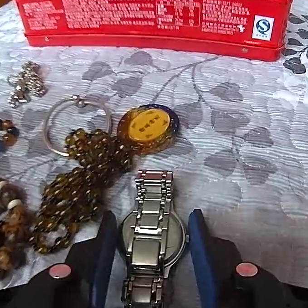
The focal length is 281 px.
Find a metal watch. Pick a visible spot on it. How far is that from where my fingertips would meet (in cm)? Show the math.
Where the fingertips would meet: at (154, 223), depth ≈ 12.9 cm
Metal watch: at (152, 241), depth ≈ 11.7 cm
Ahead = object depth − fingertip depth = 11.7 − 12.9 = -1.2 cm
Right of the fingertips ≈ -0.1 cm
Down from the fingertips ≈ 0.5 cm
Straight-line distance = √(ahead² + right² + down²) = √((-1.2)² + (-0.1)² + 0.5²) = 1.3 cm
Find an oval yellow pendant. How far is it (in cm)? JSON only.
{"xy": [150, 127], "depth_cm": 16.2}
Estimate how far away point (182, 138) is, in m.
0.165
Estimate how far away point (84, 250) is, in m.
0.091
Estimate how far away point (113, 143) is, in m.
0.154
